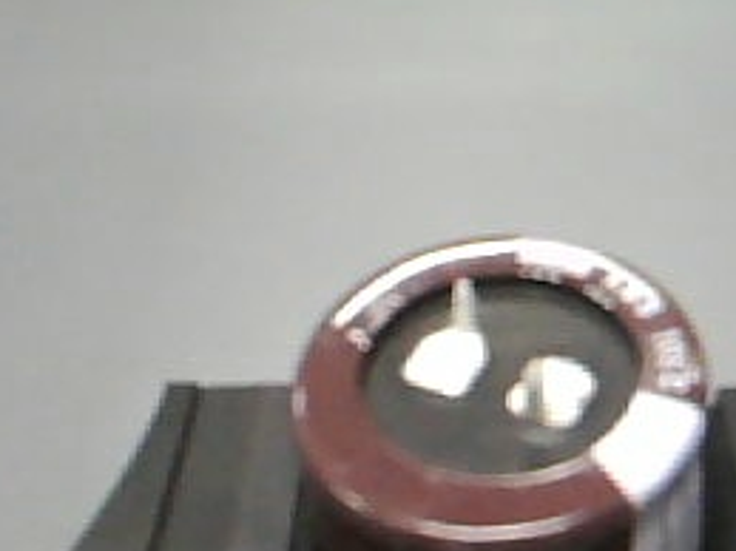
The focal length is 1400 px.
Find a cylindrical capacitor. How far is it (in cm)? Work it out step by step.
Location: (498, 407)
Opposite edges: (322, 536), (697, 536)
Span in the image = 697 - 322 = 375 px
True span ≈ 2.9 cm
Distance = focal length · true span / span in the image = 1400 · 2.9 / 375 = 10.8 cm
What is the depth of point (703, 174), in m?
1.71
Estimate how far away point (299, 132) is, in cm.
176.9
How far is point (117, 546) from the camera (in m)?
0.10
